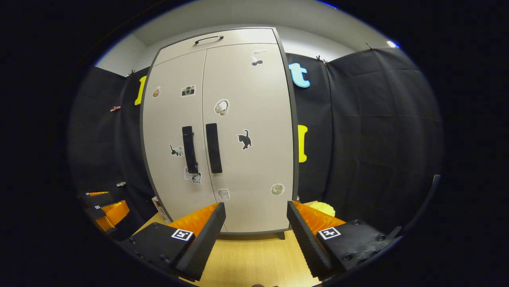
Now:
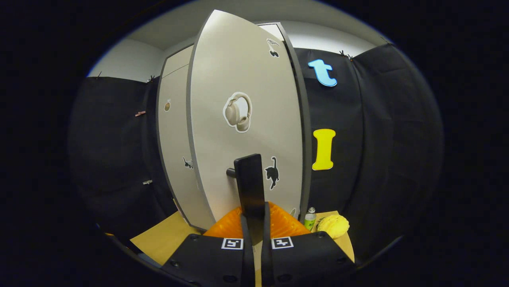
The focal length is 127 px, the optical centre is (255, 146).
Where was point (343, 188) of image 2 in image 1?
[317, 177]
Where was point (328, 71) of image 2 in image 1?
[303, 73]
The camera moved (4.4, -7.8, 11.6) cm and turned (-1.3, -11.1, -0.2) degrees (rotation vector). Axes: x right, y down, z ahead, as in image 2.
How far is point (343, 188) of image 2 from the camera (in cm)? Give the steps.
Match in image 1: (317, 177)
Lens distortion: too large to triangulate
Depth ≈ 73.3 cm
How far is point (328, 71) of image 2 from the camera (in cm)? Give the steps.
Match in image 1: (303, 73)
Lens distortion: too large to triangulate
Depth ≈ 63.3 cm
